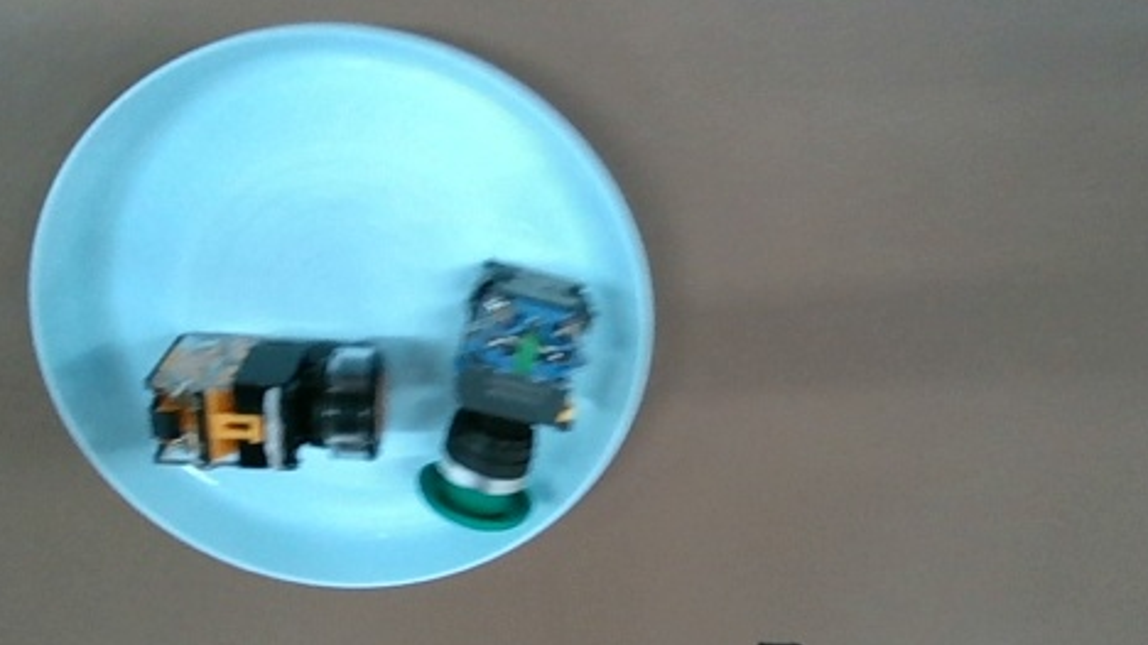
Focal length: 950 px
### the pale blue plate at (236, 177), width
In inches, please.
Roughly 7.3 in

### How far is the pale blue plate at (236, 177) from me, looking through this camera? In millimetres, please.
Roughly 285 mm

